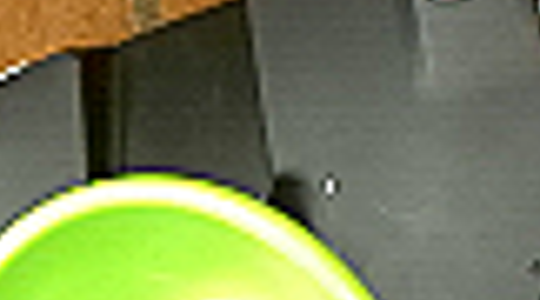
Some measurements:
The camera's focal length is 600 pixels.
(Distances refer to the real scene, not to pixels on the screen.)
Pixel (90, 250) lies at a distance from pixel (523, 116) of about 0.359 meters.
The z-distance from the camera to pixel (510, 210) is 0.417 meters.
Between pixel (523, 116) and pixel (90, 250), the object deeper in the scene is pixel (523, 116).
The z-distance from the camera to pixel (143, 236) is 0.151 meters.
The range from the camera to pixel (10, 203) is 0.621 meters.
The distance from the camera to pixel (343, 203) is 0.471 meters.
